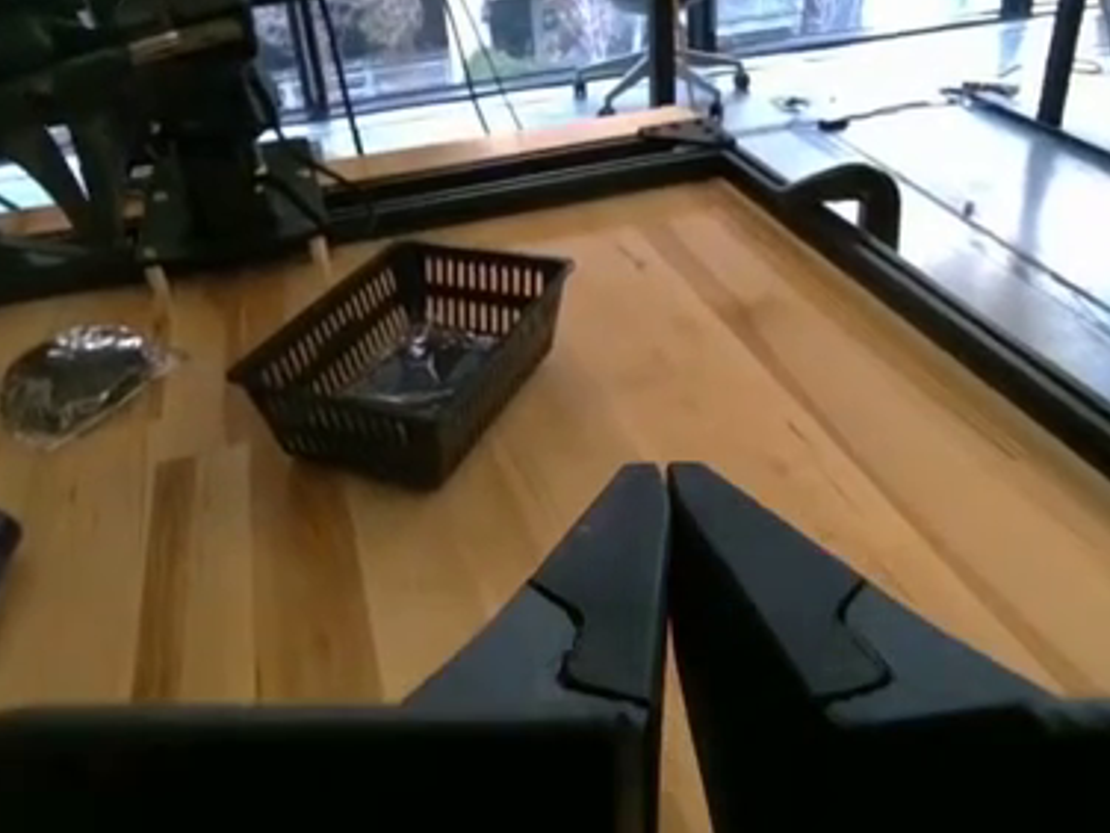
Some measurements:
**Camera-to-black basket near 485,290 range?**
53.6 cm

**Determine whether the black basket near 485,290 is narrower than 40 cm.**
yes

